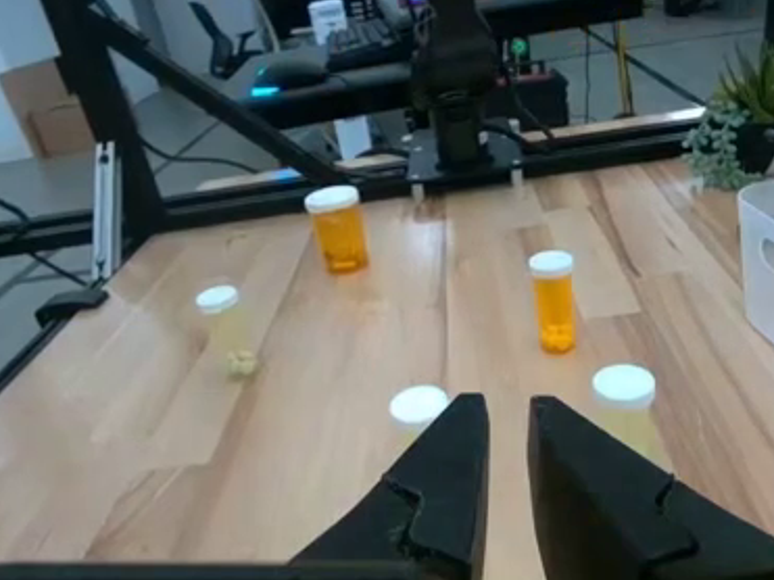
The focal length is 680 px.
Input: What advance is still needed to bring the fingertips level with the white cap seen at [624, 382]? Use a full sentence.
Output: Only counting the approach direction, the white cap seen at [624, 382] is forward of the fingertip plane by 16.7 cm.
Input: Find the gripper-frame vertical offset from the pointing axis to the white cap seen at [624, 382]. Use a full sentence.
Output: The TCP, moving up or down in the gripper's frame to center on the white cap seen at [624, 382], needs to go 7.9 cm down.
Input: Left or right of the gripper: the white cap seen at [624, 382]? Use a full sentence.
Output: Relative to my fingers, the white cap seen at [624, 382] is on my right.
